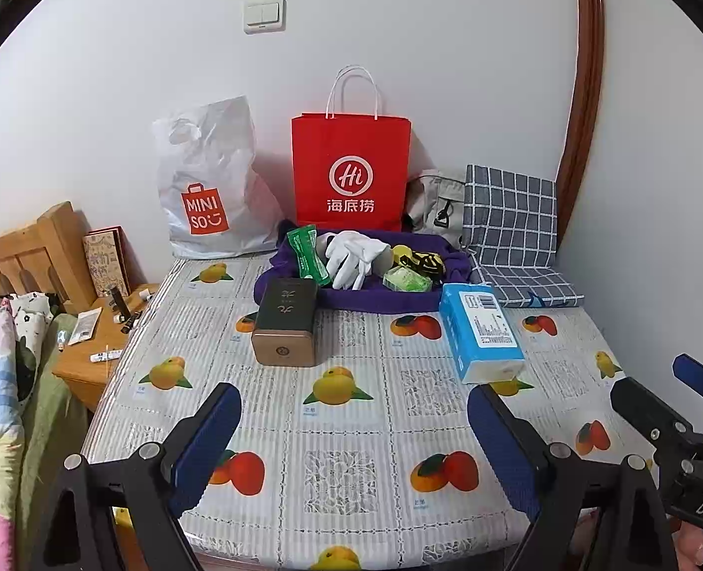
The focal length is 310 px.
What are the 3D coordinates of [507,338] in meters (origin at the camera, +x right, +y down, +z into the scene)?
(0.218, 0.072, 0.385)

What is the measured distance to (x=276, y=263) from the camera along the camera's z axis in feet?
1.74

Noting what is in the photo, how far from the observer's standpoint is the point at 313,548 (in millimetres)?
218

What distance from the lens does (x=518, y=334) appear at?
0.47m

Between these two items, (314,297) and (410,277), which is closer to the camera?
(314,297)

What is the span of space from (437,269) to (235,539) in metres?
0.53

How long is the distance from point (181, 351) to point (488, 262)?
609 mm

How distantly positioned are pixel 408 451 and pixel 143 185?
84.4cm

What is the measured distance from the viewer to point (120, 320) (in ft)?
2.17

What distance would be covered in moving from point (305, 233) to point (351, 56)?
41.1cm

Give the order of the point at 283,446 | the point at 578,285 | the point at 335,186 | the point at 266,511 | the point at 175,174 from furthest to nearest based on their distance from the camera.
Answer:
1. the point at 578,285
2. the point at 335,186
3. the point at 175,174
4. the point at 283,446
5. the point at 266,511

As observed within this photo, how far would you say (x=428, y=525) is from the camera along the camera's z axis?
0.784ft

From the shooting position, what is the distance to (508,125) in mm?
621

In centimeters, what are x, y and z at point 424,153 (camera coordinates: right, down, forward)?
(17.2, -31.8, 67.1)

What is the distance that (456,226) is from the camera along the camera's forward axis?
63.3 cm

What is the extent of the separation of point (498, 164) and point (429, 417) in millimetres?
652

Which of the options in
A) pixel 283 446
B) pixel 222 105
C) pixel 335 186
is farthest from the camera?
pixel 335 186

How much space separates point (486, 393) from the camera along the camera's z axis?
0.321 feet

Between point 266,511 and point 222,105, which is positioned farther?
point 222,105

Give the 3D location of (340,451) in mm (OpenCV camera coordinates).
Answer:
(-13, 188, 312)

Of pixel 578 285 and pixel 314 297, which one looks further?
pixel 578 285

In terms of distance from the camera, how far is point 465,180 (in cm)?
58.9

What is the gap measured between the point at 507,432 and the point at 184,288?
578 millimetres
